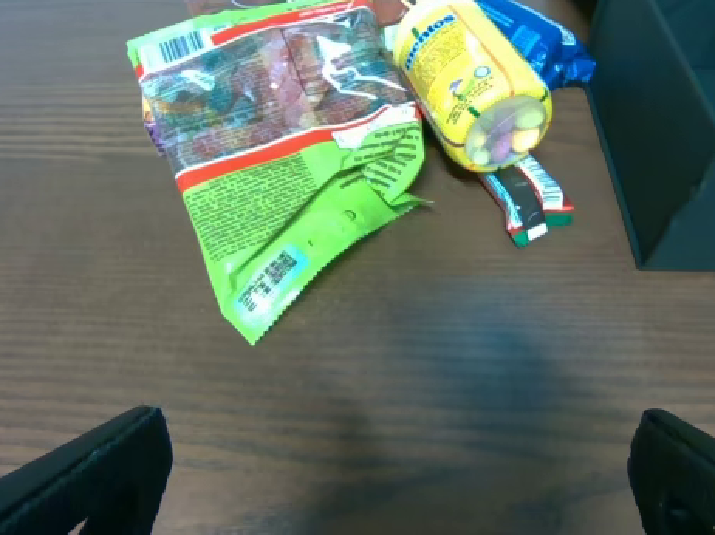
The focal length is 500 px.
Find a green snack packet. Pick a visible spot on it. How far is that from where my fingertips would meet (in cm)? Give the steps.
Where the fingertips would meet: at (389, 434), depth ≈ 9.5 cm
Green snack packet: at (348, 211), depth ≈ 25.0 cm
Ahead = object depth − fingertip depth = 25.0 − 9.5 = 15.5 cm
Right of the fingertips ≈ -2.2 cm
Down from the fingertips ≈ -5.7 cm
Total distance = √(ahead² + right² + down²) = √(15.5² + (-2.2)² + (-5.7)²) = 16.7 cm
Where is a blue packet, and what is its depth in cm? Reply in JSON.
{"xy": [548, 45], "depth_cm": 30.7}
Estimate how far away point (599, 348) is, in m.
0.226
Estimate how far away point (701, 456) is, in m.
0.074
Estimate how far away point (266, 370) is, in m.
0.221
